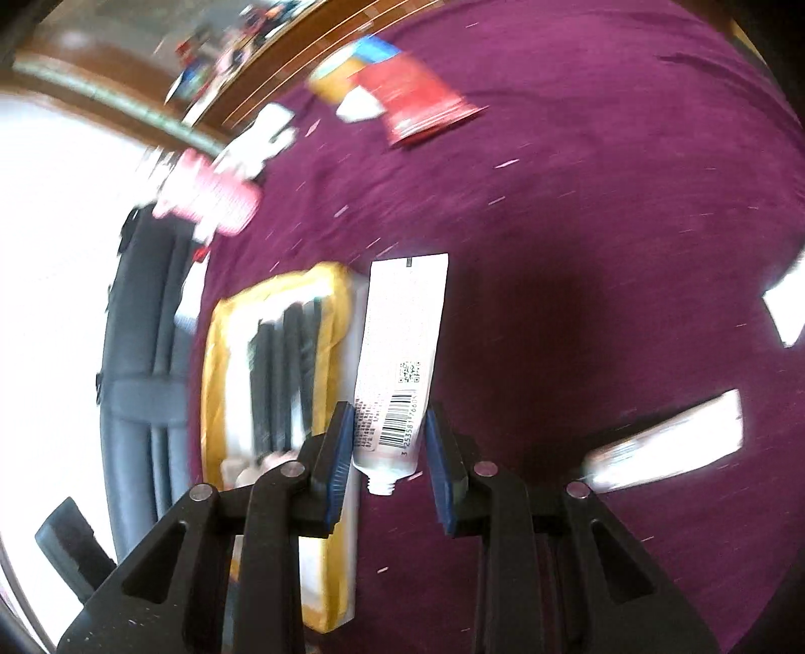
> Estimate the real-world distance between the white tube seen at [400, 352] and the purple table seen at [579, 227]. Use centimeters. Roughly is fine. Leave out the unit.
14
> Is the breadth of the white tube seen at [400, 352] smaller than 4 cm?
yep
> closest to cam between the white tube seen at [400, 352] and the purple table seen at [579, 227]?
white tube
